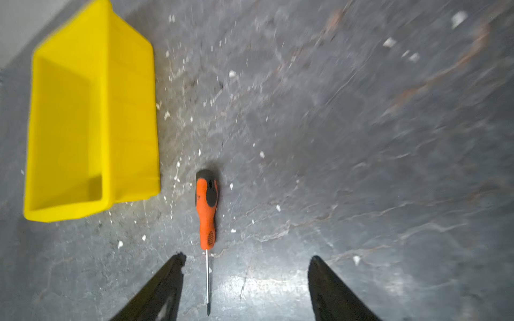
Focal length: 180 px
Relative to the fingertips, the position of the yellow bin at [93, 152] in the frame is higher.
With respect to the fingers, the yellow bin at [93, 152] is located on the left.
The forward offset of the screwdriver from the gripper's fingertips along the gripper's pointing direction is 0.10 metres.
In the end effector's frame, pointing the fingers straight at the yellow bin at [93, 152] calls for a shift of 0.26 metres left and 0.04 metres down.
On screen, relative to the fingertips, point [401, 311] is lower.
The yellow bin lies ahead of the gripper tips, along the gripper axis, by 0.22 metres.
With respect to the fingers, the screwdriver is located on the left.
